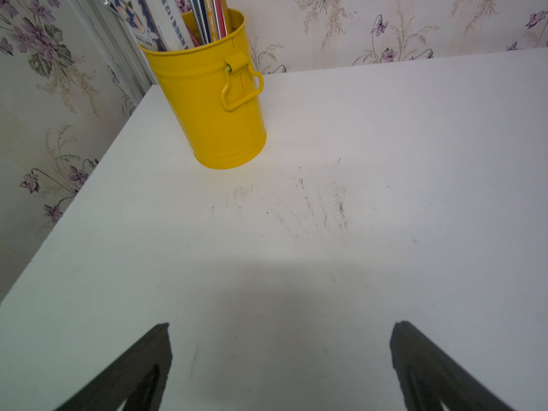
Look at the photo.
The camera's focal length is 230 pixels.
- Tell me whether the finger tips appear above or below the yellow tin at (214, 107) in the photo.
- Below.
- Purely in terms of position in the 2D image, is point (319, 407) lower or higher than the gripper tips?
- Lower.
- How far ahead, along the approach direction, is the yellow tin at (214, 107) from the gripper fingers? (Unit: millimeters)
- Roughly 162 mm.
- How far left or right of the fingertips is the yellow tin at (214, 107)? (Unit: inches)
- Left 2.5 in.
